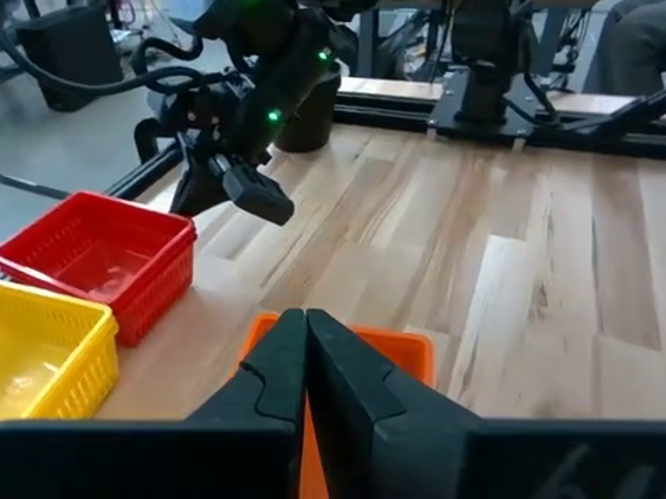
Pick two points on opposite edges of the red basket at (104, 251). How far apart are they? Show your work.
Actual span ≈ 15.6 cm
Edges: (44, 215), (179, 296)
Span in pixels = √((179 − 44)² + (296 − 215)²) = 157 px
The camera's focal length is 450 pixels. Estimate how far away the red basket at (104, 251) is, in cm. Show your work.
Depth = focal length × actual span ÷ span in pixels = 450 × 15.6 ÷ 157 = 44.7 cm
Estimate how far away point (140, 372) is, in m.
0.372
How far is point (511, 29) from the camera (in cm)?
50.9
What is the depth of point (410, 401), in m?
0.062
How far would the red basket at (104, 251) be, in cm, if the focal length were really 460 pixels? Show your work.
Depth = focal length × actual span ÷ span in pixels = 460 × 15.6 ÷ 157 = 45.7 cm
